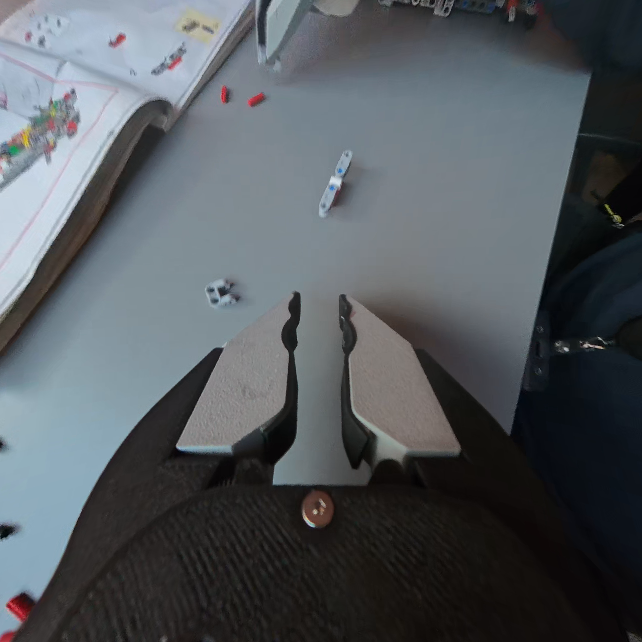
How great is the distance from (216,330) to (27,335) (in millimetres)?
120

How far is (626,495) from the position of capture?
0.178 m

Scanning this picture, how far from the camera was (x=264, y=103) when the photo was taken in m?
0.233

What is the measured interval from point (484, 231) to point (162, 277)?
23.5cm

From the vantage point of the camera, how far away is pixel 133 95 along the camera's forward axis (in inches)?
7.81

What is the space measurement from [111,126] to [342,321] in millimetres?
217

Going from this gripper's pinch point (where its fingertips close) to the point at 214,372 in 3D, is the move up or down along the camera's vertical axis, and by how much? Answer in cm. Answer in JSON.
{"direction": "down", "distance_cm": 3.1}

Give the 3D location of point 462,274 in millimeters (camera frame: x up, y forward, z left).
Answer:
(33, 192, -101)

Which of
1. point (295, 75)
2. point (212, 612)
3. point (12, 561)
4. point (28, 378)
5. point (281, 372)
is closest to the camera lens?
point (212, 612)

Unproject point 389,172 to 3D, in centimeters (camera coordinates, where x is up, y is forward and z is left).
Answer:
(11.9, 21.5, -5.5)

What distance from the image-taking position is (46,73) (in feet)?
0.707

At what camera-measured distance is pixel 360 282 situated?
0.189 m

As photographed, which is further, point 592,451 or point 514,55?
point 514,55

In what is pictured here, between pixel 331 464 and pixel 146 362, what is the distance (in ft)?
0.426

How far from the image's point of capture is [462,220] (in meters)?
0.204

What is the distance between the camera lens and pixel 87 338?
173 mm

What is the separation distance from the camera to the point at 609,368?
0.633ft

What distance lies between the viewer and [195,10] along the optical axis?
24.9 centimetres

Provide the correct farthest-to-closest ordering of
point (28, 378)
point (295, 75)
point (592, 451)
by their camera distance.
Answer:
point (295, 75)
point (592, 451)
point (28, 378)

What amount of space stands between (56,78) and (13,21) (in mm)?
104

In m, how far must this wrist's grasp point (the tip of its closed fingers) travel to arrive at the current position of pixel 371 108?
0.193

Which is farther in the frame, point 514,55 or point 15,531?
point 514,55

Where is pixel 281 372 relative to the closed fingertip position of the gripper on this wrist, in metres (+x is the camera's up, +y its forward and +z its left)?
(-0.031, -0.067, 0.012)

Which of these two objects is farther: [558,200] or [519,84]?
[519,84]

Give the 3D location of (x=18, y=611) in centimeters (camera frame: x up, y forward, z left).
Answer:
(-14.0, 13.0, 14.6)

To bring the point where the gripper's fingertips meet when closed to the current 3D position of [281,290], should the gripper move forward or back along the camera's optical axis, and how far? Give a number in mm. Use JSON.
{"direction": "forward", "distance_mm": 34}

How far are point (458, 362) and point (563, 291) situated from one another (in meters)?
0.173
